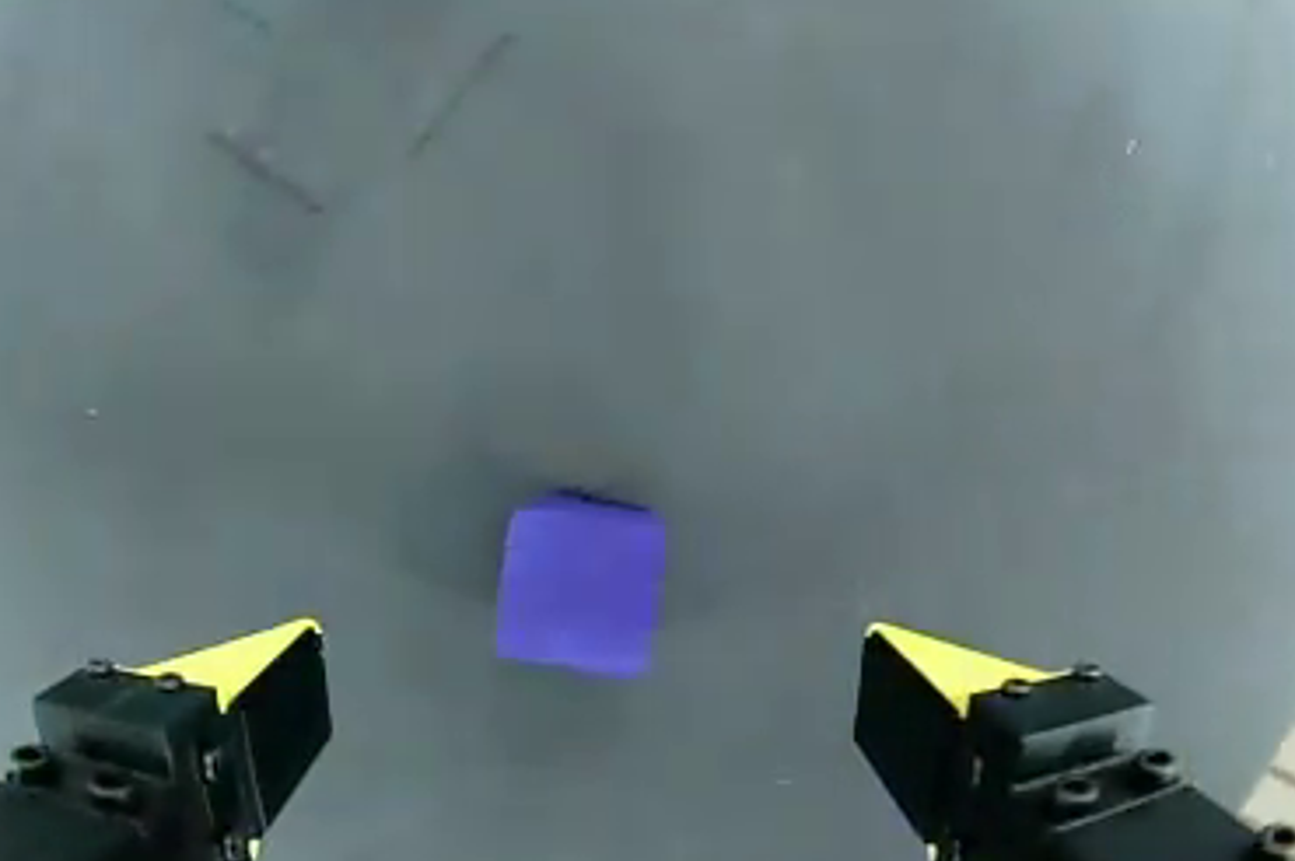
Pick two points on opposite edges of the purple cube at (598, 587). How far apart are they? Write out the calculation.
Real size ≈ 3.1 cm
Opposite edges: (501, 571), (664, 598)
Apparent size = √((664 - 501)² + (598 - 571)²) = 165 px
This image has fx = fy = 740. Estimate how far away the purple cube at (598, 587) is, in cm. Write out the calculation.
Distance = focal length · real size / apparent size = 740 · 3.1 / 165 = 13.9 cm
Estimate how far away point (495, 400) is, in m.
0.171
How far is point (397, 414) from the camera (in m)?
0.173
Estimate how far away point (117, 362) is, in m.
0.183
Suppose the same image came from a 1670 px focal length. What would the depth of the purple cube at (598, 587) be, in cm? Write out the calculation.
Distance = focal length · real size / apparent size = 1670 · 3.1 / 165 = 31.4 cm
